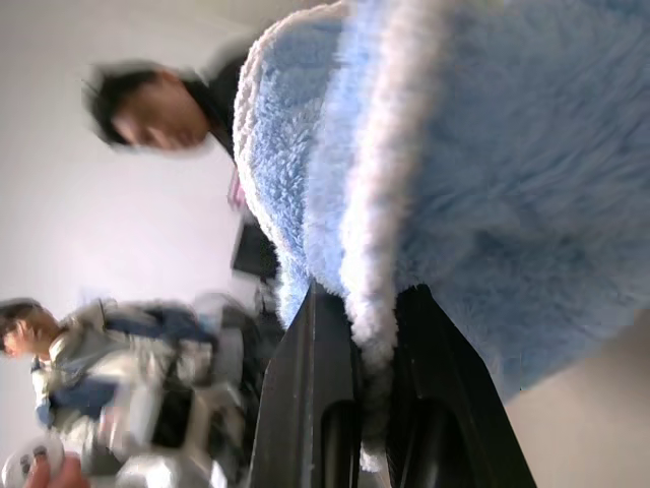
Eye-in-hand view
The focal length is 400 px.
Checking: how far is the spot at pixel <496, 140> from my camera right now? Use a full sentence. The z-distance from the camera to the spot at pixel <496, 140> is 7.1 cm.
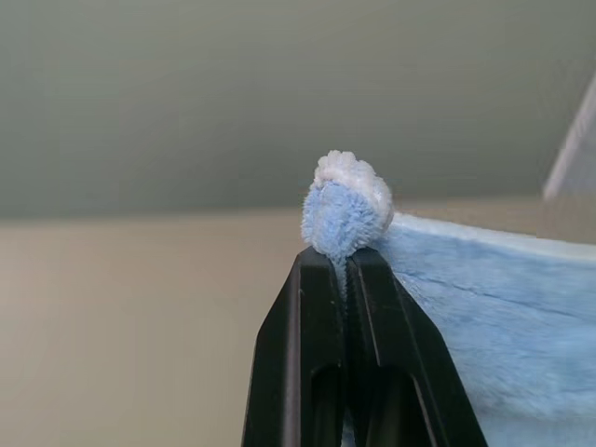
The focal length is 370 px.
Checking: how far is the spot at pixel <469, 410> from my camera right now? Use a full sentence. The z-distance from the camera to the spot at pixel <469, 410> is 5.6 cm.
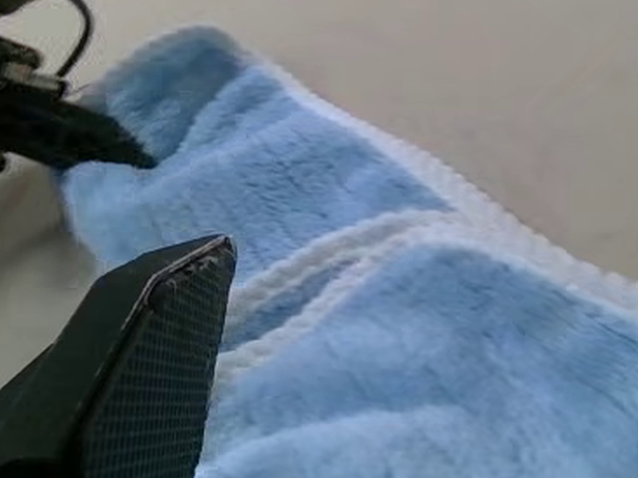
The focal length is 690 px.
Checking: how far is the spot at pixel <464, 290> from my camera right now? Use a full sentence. The z-distance from the camera to the spot at pixel <464, 290> is 15.7 cm.
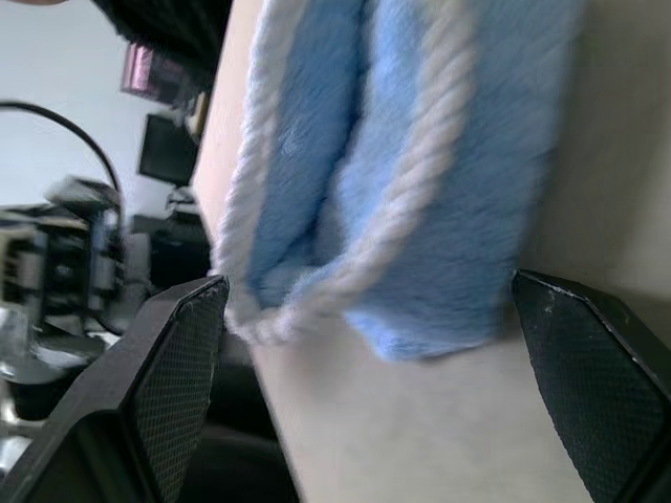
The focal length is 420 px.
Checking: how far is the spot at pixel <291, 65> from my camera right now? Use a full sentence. The z-distance from the camera to the spot at pixel <291, 65> is 11.1 cm.
